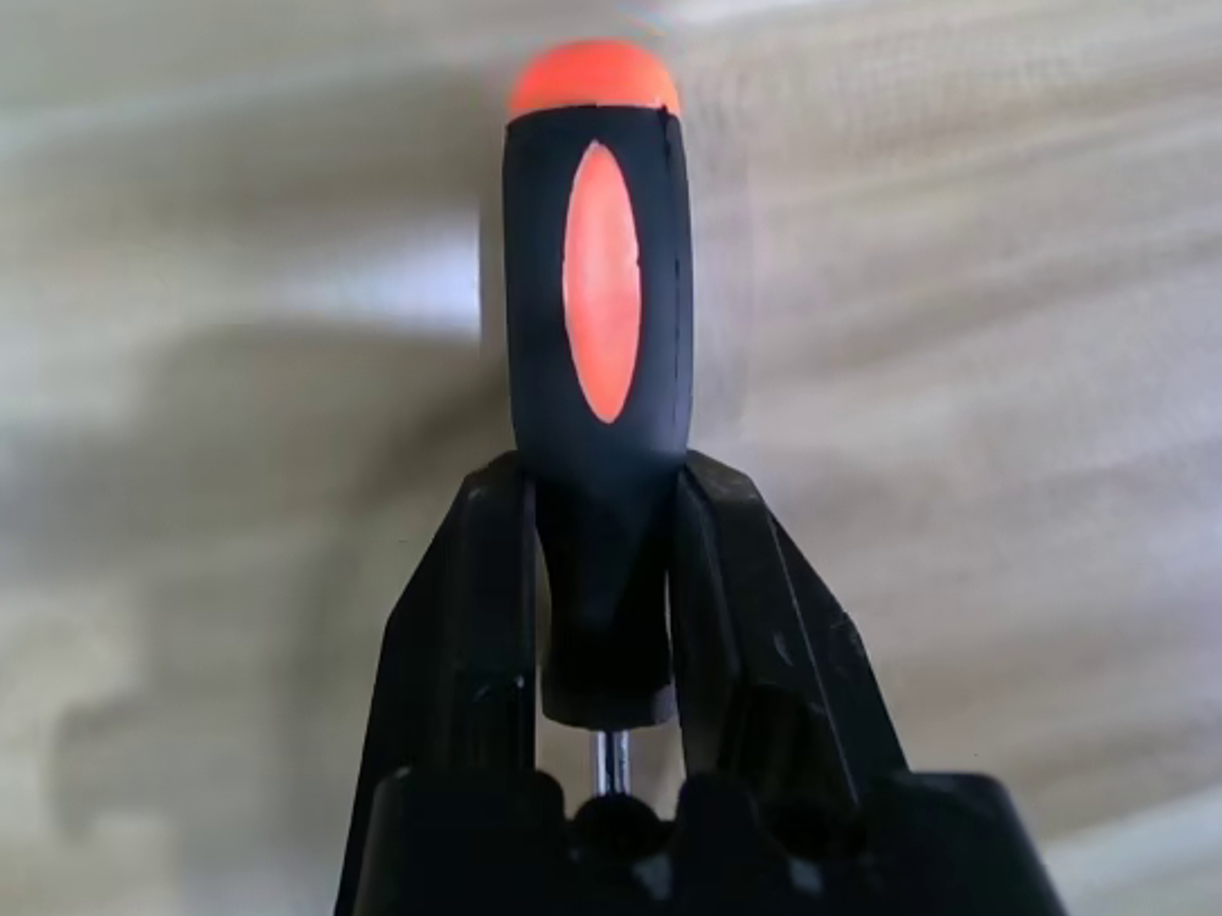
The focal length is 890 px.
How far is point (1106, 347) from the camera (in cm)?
13.7
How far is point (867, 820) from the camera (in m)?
0.061
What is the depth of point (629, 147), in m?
0.102
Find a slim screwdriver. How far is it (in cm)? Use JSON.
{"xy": [597, 320], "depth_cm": 10.4}
